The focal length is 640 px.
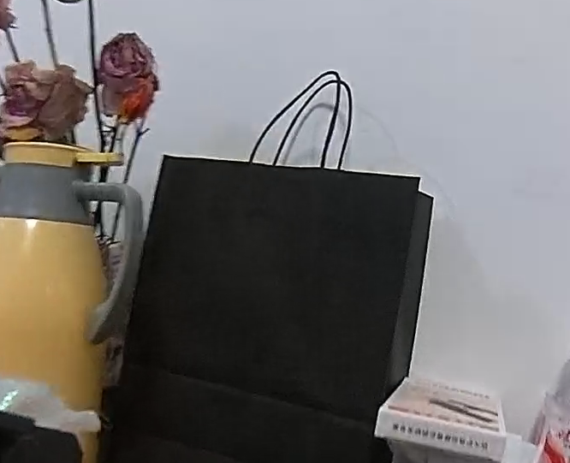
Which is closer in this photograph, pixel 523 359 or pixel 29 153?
pixel 29 153

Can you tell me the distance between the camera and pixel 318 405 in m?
0.504

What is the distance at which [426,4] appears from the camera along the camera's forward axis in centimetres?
62.7

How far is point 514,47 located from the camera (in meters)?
0.594

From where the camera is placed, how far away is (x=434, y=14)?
62.3 centimetres

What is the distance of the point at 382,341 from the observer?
48.8 centimetres

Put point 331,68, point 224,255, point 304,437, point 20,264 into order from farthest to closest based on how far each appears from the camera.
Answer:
point 331,68 → point 224,255 → point 304,437 → point 20,264

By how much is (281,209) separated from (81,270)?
0.568ft

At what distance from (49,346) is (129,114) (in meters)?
0.185

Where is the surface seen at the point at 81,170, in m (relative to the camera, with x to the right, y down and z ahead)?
(-0.162, -0.055, 0.500)

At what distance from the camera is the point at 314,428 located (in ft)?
1.647

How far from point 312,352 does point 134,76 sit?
0.274 metres

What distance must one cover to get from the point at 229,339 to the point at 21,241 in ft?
0.645

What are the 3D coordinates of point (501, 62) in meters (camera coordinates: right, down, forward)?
(0.210, -0.178, 0.597)

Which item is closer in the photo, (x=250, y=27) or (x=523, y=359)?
(x=523, y=359)

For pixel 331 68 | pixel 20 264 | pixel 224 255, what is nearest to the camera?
pixel 20 264

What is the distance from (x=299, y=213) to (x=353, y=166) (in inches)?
4.92

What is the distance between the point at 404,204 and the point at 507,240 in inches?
5.81

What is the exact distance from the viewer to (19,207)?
1.560 ft

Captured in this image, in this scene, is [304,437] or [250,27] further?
[250,27]

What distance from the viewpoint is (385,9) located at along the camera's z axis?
641mm

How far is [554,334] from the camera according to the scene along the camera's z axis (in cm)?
55.5

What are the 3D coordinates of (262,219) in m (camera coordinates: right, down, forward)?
(-0.019, -0.011, 0.551)
